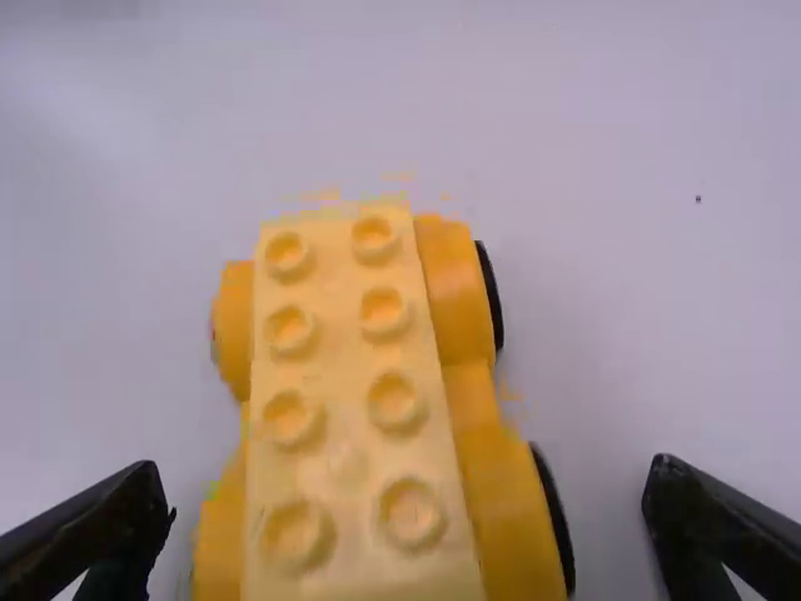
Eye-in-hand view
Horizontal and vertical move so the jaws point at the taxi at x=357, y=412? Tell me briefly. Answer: Jog 0.3 in left and 1.0 in up.
